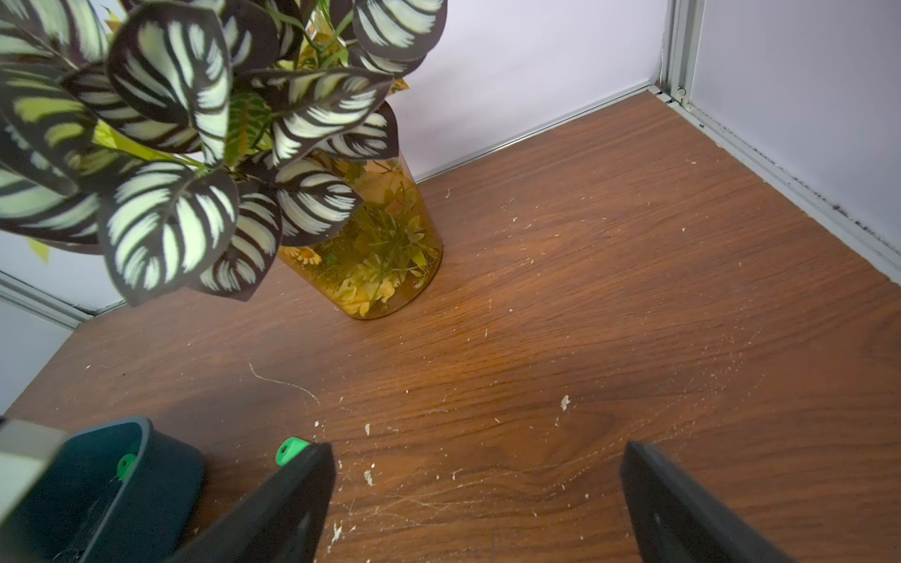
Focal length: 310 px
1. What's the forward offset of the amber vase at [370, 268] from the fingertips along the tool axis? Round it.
0.22 m or so.
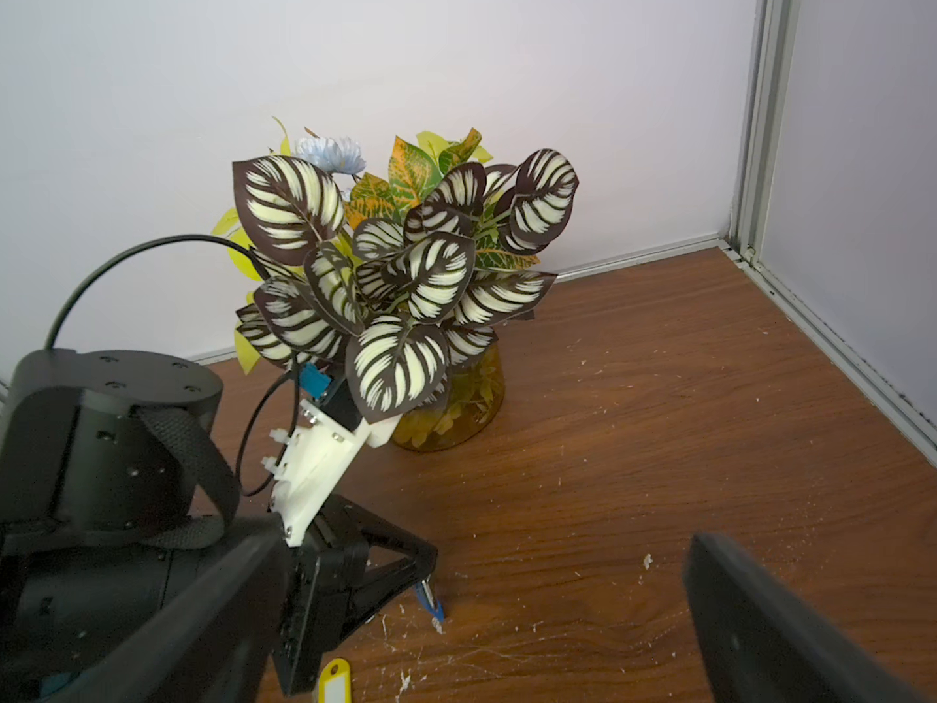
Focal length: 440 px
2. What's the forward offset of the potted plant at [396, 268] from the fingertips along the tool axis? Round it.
0.17 m or so.
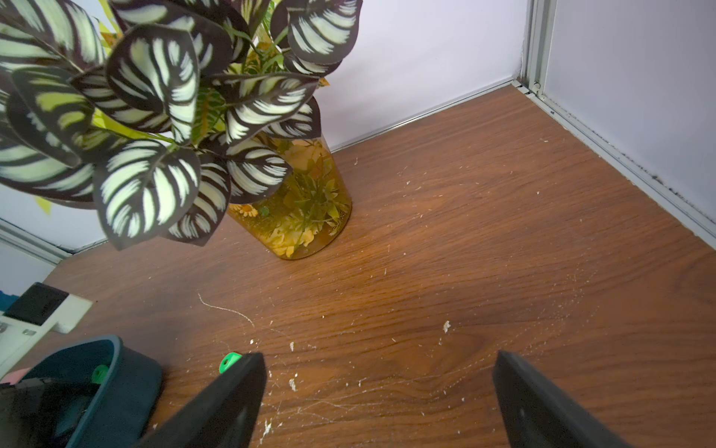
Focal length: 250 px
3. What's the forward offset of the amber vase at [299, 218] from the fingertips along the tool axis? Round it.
0.22 m or so.
